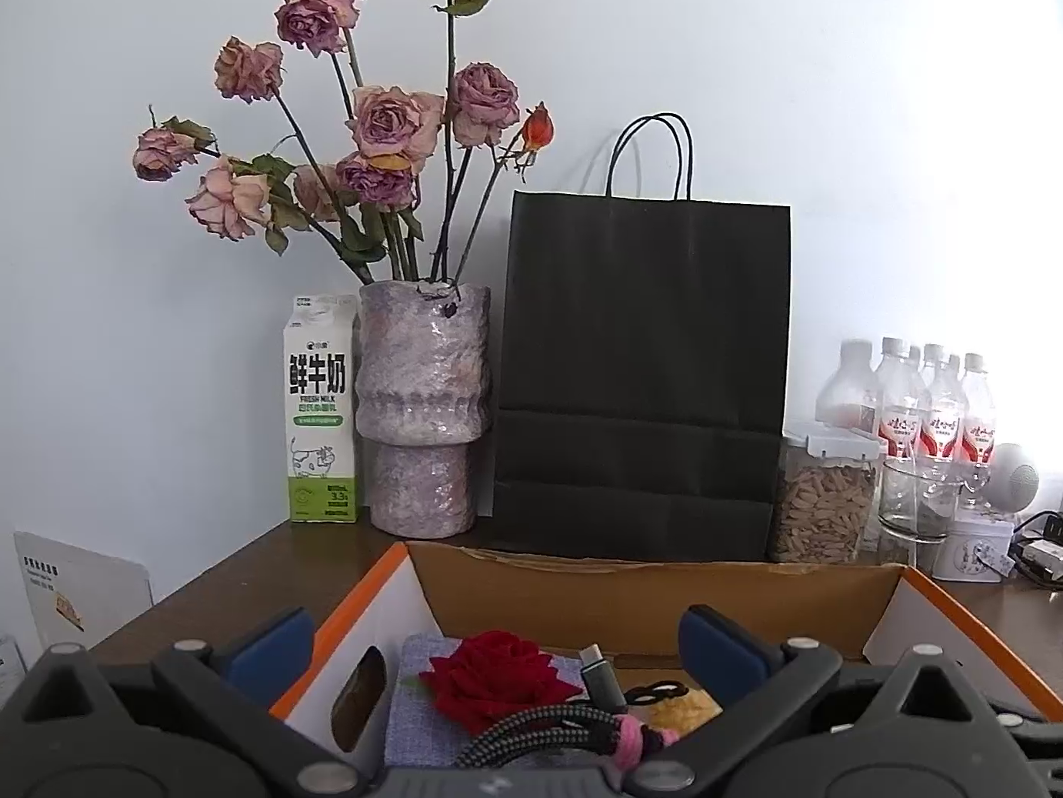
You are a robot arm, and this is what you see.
Question: With the camera turning leftward, would whatever is at the centre of the current view leave the shot earlier or later than the milk carton at (321, 486)?
A. earlier
B. later
Answer: A

Question: Does a leftward nudge carry the milk carton at (321, 486) toward the centre or away from the centre of the image?
A. away from the centre
B. toward the centre
Answer: A

